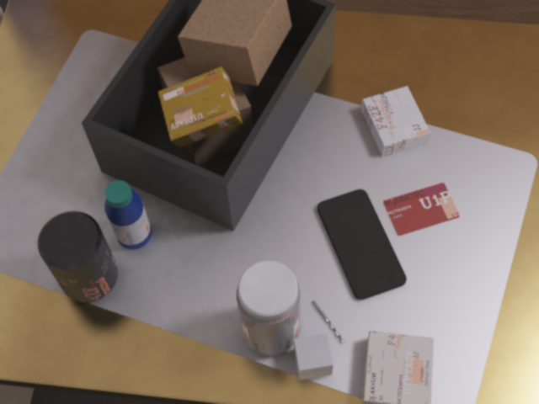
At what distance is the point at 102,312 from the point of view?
3.471ft

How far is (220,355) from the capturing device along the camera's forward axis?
1.028 m

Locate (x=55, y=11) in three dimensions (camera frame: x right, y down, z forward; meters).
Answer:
(-0.319, -0.284, 1.284)

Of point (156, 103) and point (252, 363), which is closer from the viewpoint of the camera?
point (252, 363)

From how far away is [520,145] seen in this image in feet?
3.777

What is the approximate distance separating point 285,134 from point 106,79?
276mm

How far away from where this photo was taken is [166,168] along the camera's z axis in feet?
3.405

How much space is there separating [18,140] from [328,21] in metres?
0.451

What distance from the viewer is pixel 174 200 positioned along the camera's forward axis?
3.644 ft

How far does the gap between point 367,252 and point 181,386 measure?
0.280 meters

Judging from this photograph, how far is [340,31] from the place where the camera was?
125.0cm

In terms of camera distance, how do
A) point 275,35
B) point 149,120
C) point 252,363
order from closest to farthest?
point 252,363 < point 275,35 < point 149,120

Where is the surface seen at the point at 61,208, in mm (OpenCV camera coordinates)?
(-272, 8, 1126)

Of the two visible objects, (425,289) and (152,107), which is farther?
(152,107)

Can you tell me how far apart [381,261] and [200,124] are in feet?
0.917

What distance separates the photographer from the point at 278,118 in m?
1.084

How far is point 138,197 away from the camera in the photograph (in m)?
1.035
